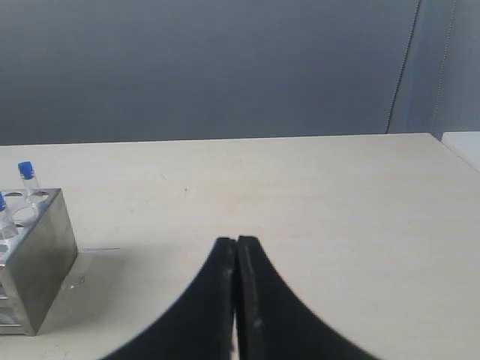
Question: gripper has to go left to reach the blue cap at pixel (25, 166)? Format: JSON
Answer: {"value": true}

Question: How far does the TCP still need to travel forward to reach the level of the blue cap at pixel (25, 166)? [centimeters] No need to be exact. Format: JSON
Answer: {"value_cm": 24}

